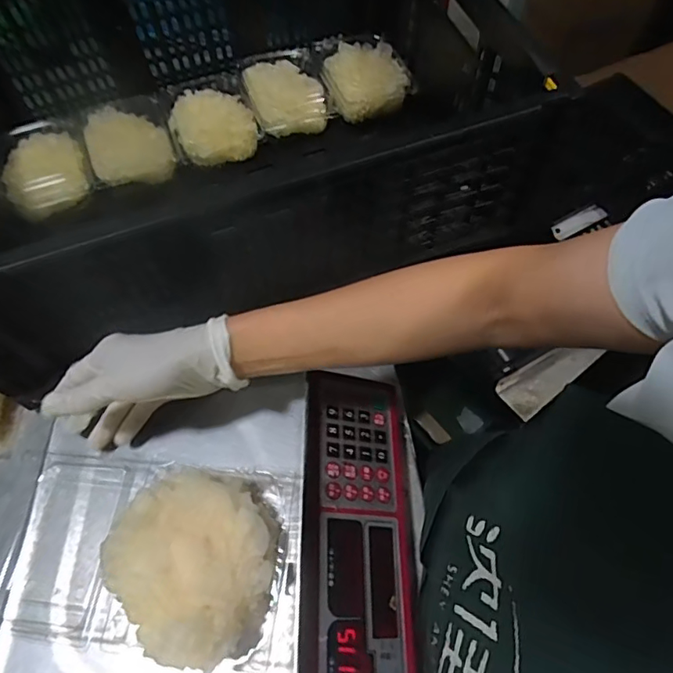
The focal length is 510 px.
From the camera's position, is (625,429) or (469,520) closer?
(625,429)

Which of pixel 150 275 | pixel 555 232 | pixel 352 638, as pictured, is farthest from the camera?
pixel 555 232

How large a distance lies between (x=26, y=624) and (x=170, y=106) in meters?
0.59

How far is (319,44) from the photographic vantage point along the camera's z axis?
71.0 centimetres

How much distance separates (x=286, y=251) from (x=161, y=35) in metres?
0.36

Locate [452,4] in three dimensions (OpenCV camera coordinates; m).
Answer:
(0.126, -0.361, 0.559)

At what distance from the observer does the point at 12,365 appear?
493 mm

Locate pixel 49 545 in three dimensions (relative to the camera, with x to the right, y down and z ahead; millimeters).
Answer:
(-221, 161, 396)

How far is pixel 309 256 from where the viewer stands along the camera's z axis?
20.86 inches

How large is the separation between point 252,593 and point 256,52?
0.67m

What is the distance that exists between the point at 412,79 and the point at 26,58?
0.48 meters

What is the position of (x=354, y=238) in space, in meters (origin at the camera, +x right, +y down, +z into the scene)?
(0.019, -0.100, 0.523)

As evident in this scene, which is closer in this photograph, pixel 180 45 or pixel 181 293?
pixel 181 293

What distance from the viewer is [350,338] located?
37.1 centimetres

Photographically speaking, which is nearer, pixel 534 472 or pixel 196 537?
pixel 534 472

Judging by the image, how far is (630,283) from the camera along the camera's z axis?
0.27m

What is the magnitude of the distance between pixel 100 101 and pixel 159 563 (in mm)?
605

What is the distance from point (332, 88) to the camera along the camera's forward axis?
2.270 ft

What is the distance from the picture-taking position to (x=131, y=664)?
0.36m

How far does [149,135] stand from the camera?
65.9 centimetres

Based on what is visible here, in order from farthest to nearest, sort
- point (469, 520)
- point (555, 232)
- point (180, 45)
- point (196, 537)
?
point (555, 232) → point (180, 45) → point (196, 537) → point (469, 520)

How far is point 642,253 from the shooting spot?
25.9cm

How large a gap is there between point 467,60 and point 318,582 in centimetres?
55.3
